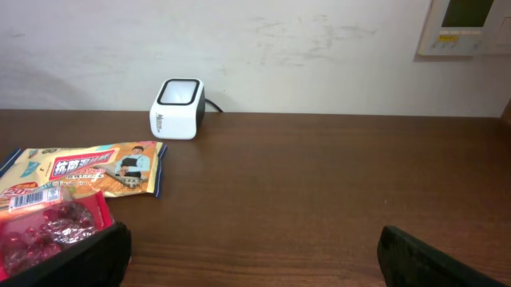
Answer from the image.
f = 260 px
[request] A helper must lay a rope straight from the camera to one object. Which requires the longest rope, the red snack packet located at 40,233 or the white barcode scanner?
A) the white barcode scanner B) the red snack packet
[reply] A
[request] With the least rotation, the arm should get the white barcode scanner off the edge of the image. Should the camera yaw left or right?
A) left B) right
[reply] B
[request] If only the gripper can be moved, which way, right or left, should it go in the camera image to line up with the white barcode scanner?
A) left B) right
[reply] A
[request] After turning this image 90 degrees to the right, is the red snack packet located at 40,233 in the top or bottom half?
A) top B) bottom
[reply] A
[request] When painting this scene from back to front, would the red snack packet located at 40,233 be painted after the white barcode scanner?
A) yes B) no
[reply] A
